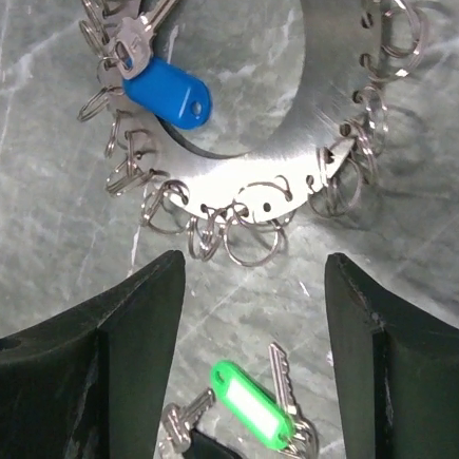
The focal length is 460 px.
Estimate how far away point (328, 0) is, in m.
0.148
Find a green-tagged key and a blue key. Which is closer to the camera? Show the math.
Green-tagged key: pixel (243, 396), depth: about 20.9 cm
Blue key: pixel (166, 89), depth: about 18.9 cm
Comparison: 18.9 < 20.9
Closer to the camera: blue key
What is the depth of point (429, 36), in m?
0.133
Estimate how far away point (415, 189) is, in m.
0.146
